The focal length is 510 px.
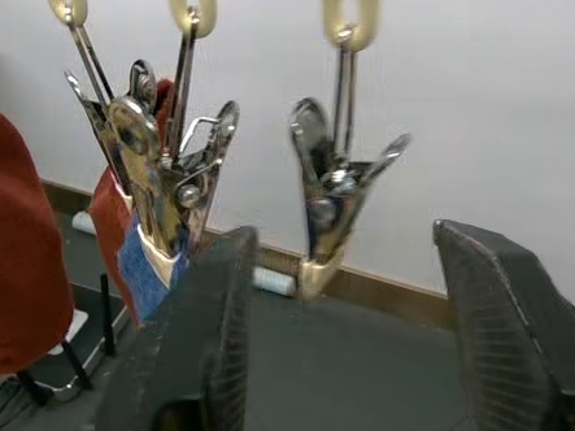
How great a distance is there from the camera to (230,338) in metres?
0.07

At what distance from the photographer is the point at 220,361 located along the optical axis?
65mm

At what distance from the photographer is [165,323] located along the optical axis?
71 millimetres

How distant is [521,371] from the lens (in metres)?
0.07

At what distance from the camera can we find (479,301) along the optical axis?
8.2 cm

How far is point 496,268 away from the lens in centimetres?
7.6

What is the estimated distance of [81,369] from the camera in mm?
965

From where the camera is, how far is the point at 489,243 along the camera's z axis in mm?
85
